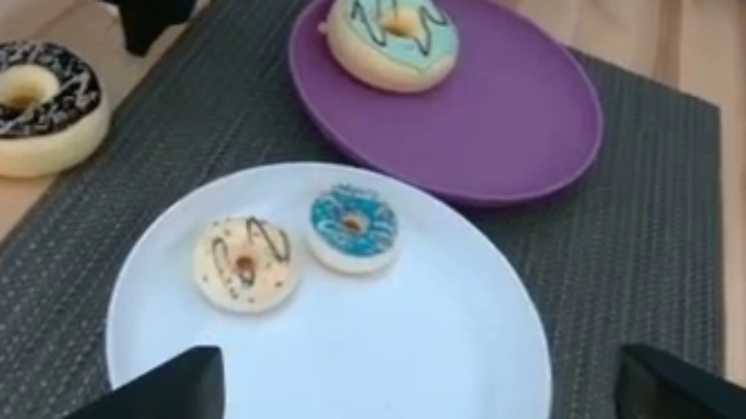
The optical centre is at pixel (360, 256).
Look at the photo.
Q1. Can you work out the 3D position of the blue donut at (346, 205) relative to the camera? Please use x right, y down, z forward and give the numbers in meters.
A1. (-0.007, -0.026, 0.366)

